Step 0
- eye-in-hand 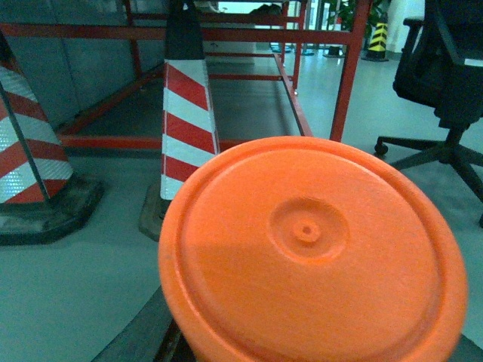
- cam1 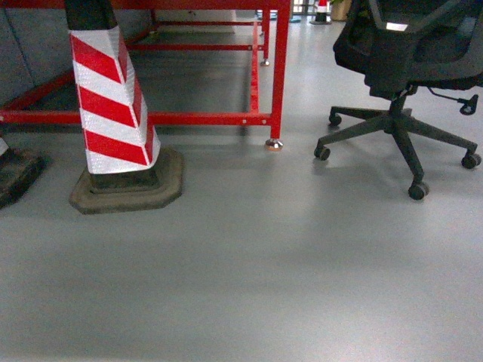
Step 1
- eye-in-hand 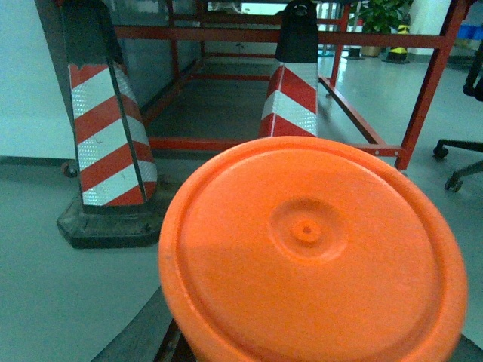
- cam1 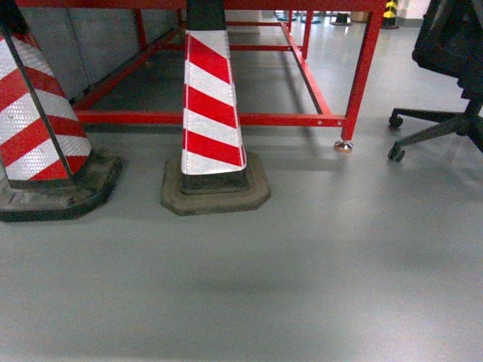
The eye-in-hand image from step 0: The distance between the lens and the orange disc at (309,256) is 65 mm.
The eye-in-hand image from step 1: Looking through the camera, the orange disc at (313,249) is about 66 mm away.
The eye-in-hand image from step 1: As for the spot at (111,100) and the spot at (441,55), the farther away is the spot at (441,55).
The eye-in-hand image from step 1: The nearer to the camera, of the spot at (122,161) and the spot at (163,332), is the spot at (163,332).
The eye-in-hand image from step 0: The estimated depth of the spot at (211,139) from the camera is 897 mm.
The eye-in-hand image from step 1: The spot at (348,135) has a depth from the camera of 1715 mm.
